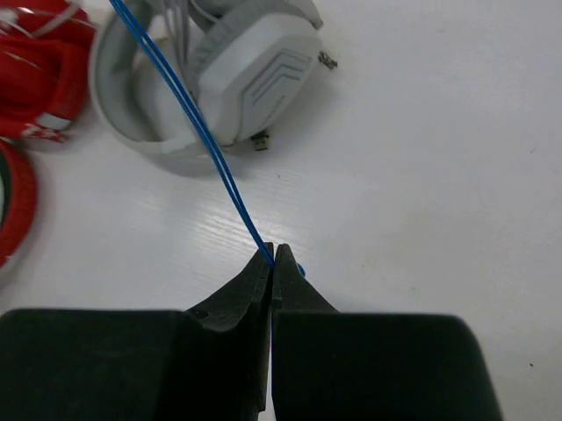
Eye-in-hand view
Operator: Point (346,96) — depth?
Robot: 32.6 cm
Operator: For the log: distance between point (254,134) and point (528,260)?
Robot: 24.9 cm
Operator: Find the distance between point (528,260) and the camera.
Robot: 27.9 cm
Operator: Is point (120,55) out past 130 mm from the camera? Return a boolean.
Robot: True
